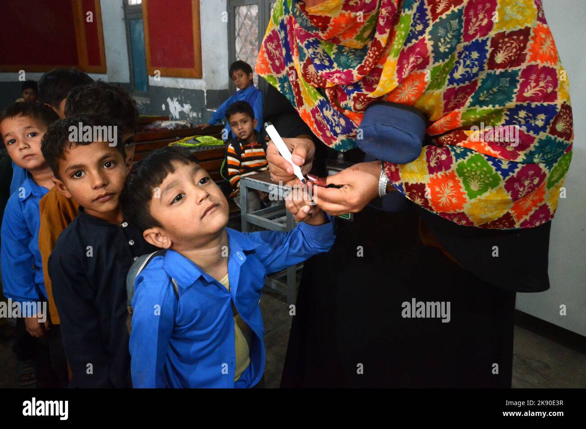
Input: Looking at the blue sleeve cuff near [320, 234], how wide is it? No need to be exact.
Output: Approx. 3 in
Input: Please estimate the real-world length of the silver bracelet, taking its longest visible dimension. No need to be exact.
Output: Approx. 2 in
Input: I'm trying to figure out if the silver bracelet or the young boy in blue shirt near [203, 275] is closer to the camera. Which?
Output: The silver bracelet
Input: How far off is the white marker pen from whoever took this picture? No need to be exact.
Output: Approx. 36 in
